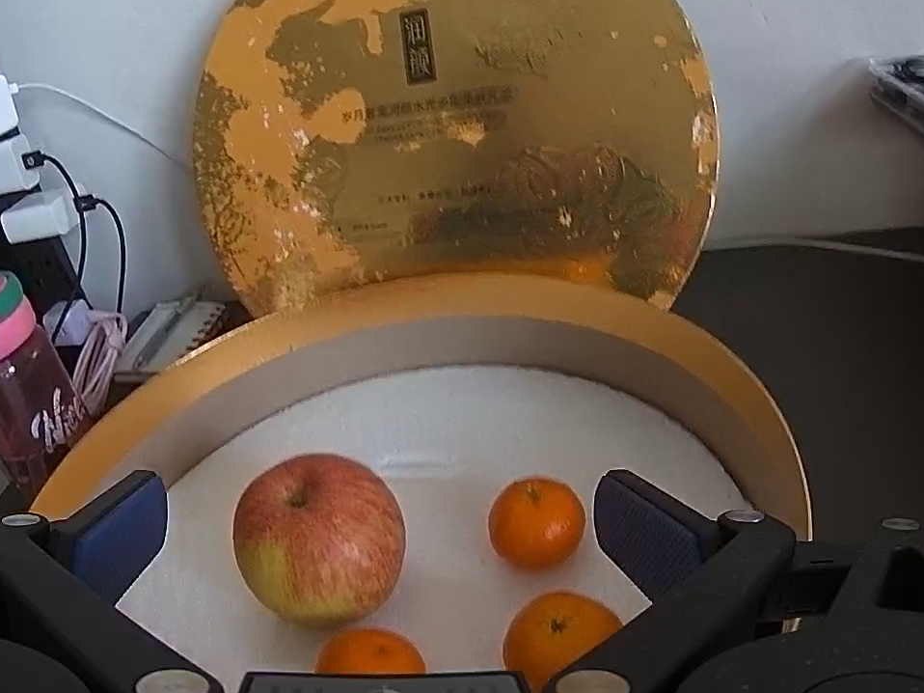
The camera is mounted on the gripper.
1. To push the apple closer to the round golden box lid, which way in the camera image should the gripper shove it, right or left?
right
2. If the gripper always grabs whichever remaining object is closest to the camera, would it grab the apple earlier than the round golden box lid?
yes
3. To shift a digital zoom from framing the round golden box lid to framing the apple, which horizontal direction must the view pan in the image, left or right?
left
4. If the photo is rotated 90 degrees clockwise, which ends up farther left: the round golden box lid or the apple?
the apple
